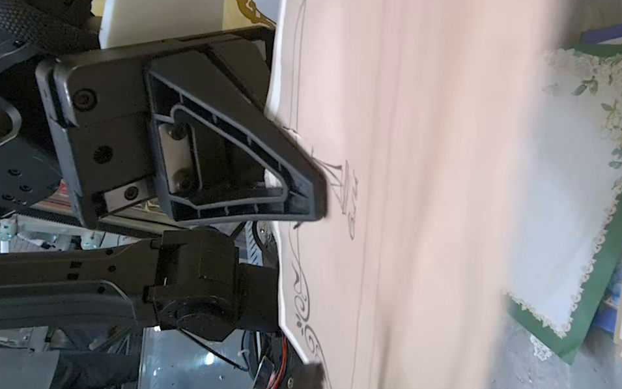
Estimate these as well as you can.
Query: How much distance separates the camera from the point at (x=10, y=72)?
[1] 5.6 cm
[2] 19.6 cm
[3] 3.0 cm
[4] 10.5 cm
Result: 2
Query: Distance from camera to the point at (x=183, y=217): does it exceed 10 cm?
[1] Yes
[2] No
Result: 1
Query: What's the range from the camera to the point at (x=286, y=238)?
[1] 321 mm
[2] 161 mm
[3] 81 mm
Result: 2
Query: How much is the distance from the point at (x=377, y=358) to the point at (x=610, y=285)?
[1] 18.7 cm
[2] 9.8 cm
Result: 1
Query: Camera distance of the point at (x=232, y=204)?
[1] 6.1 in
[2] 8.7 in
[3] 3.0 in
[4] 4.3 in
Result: 1
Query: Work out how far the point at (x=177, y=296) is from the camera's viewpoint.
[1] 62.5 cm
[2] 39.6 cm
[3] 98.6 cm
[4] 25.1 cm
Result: 2
